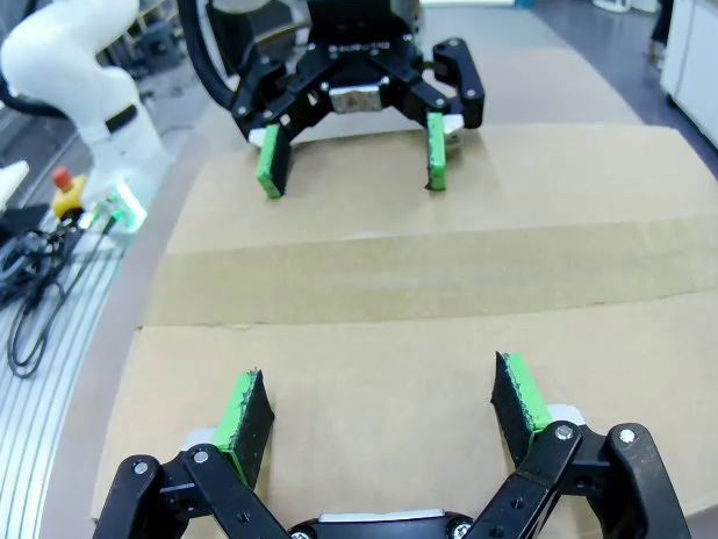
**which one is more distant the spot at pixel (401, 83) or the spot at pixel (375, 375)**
The spot at pixel (401, 83)

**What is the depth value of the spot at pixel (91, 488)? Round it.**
24 cm

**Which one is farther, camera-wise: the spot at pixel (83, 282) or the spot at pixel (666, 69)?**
The spot at pixel (666, 69)

